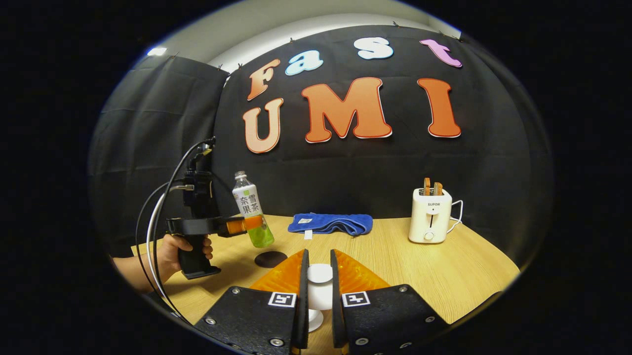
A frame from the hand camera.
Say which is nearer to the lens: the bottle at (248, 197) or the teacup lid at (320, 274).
The teacup lid.
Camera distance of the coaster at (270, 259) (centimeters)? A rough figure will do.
41 centimeters.
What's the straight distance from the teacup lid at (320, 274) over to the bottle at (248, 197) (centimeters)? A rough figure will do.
29 centimeters.
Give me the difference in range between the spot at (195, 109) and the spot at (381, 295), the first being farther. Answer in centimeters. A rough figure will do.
79 centimeters.
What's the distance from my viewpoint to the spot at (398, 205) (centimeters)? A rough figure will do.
60 centimeters.
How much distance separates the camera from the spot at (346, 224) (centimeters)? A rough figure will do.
55 centimeters.
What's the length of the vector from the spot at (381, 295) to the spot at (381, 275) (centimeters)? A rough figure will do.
30 centimeters.
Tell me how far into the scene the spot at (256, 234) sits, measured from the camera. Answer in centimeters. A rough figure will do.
35 centimeters.
